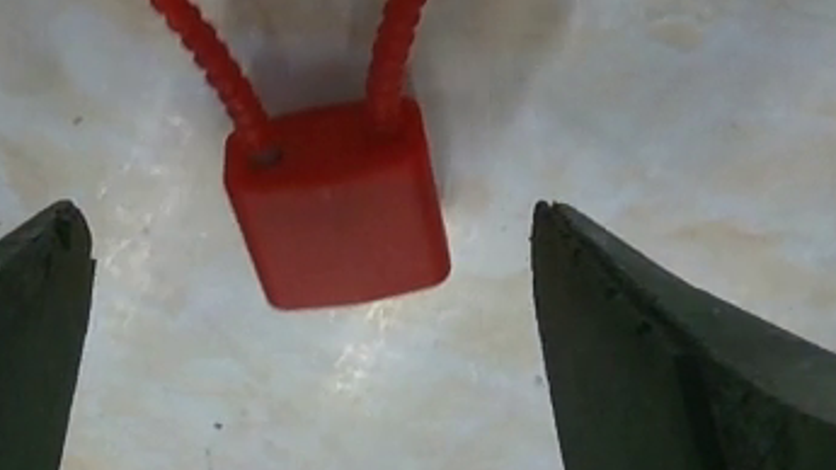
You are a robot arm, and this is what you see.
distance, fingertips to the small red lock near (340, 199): 0.6 centimeters
